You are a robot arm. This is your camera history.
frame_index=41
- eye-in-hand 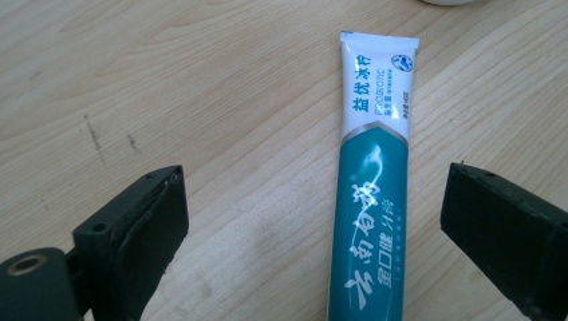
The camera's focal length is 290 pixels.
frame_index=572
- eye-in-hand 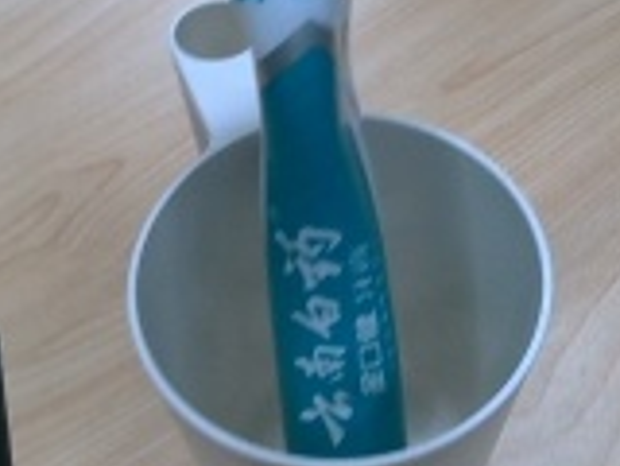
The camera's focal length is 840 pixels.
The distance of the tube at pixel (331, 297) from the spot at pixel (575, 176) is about 6 inches.
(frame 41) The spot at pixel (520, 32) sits 7 inches from the camera.
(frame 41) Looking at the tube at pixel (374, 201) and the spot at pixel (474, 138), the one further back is the spot at pixel (474, 138).
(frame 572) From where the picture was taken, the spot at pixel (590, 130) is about 12 inches away.
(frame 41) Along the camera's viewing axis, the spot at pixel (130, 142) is 7 inches out.
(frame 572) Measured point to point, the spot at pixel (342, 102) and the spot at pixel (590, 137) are 7 inches apart.
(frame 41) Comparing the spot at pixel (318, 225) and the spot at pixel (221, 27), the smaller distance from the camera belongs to the spot at pixel (318, 225).
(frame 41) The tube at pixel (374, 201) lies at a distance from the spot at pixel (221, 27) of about 6 inches.
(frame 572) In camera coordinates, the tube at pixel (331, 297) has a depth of 6 inches.
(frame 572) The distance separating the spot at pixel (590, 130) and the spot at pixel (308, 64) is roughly 7 inches.
